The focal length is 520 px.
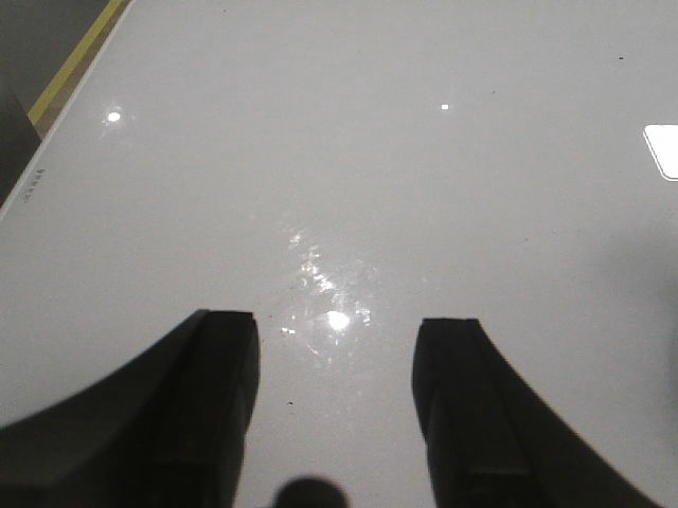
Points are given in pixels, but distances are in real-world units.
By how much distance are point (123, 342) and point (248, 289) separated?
0.099 metres

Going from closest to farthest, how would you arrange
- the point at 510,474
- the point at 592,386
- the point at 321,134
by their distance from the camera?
the point at 510,474 → the point at 592,386 → the point at 321,134

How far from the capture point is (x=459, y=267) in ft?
1.383

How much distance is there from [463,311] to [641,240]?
0.167 meters

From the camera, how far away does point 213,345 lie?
0.100 meters

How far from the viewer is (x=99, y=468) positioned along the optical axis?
0.206 feet

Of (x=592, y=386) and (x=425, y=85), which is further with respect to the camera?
(x=425, y=85)

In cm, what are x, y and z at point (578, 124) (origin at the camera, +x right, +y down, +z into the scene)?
(24.1, -10.7, 52.8)

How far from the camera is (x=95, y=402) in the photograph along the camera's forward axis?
7.5cm

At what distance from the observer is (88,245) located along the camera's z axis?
45.3 centimetres

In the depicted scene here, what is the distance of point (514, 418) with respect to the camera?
0.267 feet

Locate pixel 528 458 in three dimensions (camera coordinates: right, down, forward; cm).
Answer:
(2.6, 3.1, 7.2)

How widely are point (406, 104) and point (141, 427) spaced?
526 millimetres

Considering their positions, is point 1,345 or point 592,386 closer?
point 592,386

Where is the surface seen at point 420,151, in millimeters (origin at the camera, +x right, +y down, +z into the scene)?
(79, -78, 513)

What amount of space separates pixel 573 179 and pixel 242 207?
305mm

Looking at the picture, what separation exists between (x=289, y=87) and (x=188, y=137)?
131mm

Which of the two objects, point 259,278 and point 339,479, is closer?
point 339,479

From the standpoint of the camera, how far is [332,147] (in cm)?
52.3

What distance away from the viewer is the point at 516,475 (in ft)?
0.229

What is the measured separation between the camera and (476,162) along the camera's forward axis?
0.499 meters

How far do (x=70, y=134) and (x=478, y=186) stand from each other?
42.1 centimetres

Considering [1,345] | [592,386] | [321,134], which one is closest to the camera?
[592,386]
